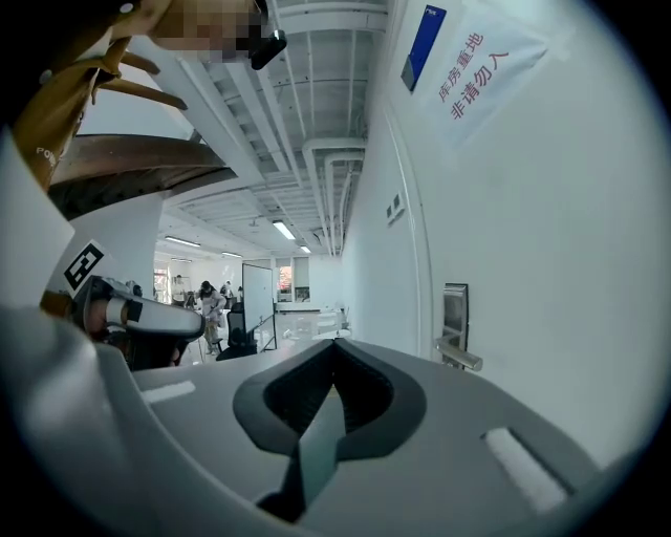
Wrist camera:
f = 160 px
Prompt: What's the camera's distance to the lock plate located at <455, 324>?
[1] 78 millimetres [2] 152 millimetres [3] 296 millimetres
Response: 3

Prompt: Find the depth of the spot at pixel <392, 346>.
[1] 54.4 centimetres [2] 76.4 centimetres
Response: 2

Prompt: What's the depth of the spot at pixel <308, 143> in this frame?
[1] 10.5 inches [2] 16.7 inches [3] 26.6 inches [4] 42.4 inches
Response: 4

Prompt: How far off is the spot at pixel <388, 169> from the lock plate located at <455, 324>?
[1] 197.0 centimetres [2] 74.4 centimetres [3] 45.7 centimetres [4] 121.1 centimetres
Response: 2

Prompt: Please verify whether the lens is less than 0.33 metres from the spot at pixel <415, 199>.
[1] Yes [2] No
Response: 2

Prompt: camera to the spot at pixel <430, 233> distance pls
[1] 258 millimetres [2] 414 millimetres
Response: 2

